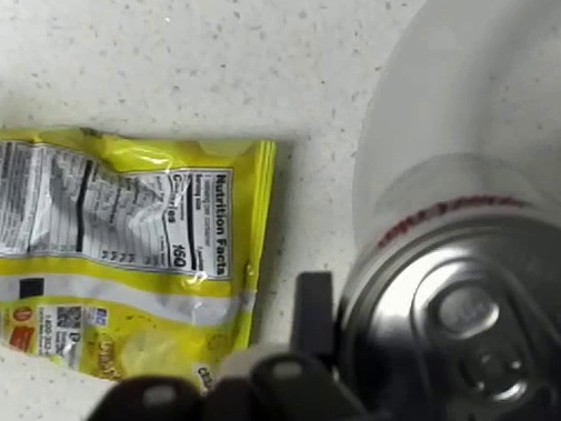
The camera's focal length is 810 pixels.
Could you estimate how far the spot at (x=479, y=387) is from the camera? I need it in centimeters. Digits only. 14.4
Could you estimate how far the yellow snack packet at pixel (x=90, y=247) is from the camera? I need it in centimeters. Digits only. 32.4
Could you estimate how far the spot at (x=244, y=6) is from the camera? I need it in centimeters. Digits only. 33.9
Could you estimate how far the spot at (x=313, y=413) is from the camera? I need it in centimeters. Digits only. 11.1
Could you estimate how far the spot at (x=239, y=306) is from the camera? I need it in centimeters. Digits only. 34.4
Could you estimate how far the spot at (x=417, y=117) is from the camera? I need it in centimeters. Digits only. 33.6
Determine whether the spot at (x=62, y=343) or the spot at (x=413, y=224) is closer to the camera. spot at (x=413, y=224)
